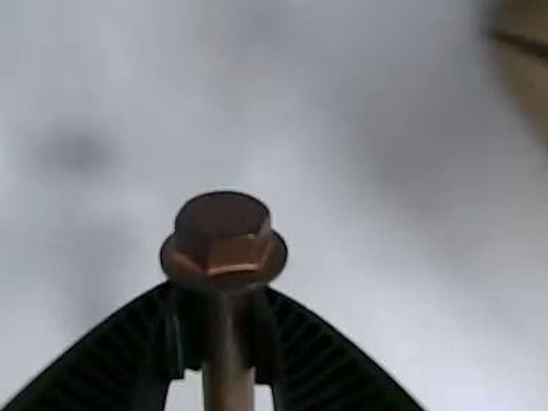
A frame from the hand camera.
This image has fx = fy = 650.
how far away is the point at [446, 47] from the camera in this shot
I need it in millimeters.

It's about 149 mm away.

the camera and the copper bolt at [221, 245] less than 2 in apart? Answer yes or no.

No

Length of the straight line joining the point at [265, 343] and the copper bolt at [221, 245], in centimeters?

Close to 1.9 cm.

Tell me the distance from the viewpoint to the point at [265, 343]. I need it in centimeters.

It's roughly 11.5 cm from the lens.

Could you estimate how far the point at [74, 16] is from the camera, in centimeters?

Close to 13.0 cm.

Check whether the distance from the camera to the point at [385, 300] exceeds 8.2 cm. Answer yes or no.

Yes

